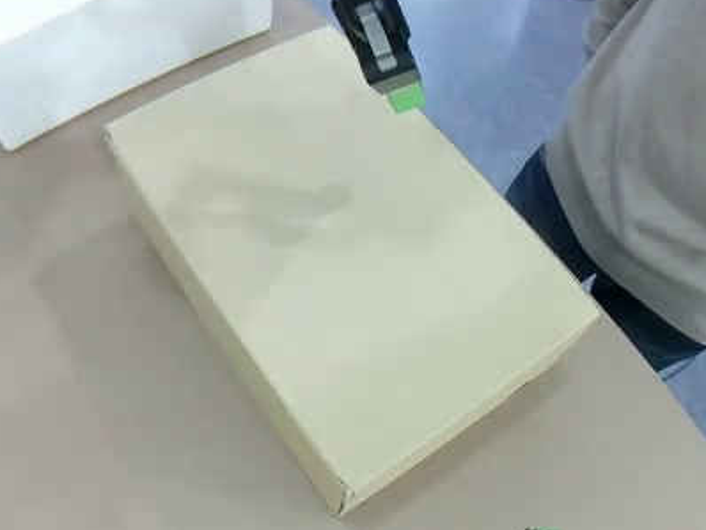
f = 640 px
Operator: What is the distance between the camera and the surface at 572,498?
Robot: 47.9 cm
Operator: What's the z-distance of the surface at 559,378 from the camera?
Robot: 53.1 cm
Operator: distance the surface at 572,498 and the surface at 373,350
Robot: 22.5 cm
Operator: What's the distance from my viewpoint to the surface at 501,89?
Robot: 209.3 cm
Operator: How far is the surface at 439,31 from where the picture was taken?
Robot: 222.0 cm
